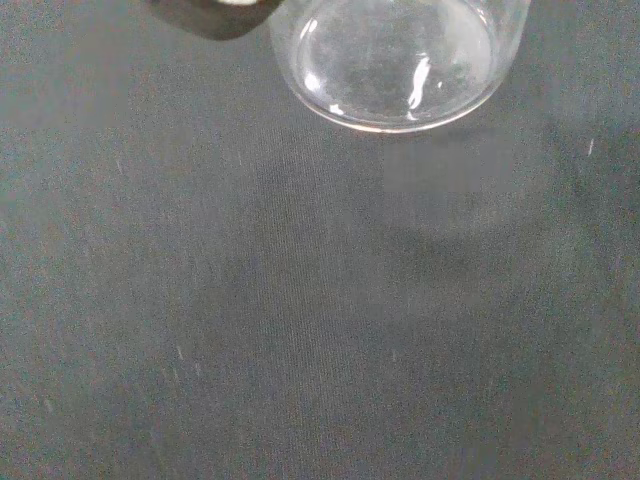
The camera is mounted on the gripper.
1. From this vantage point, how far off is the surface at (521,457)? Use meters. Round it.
0.14 m.
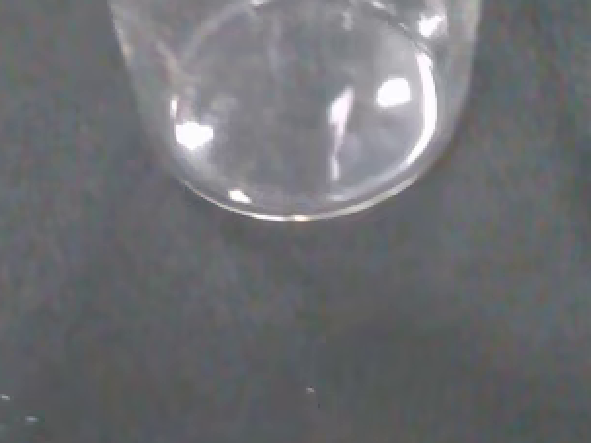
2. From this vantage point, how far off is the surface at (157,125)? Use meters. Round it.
0.22 m.
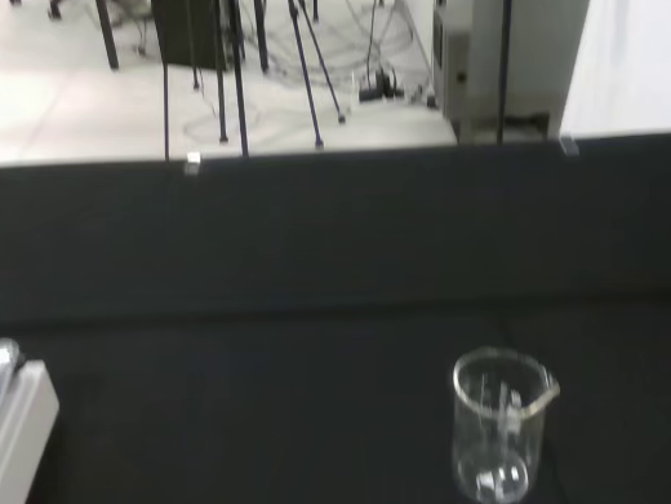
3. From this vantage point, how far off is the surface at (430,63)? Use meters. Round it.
2.92 m.
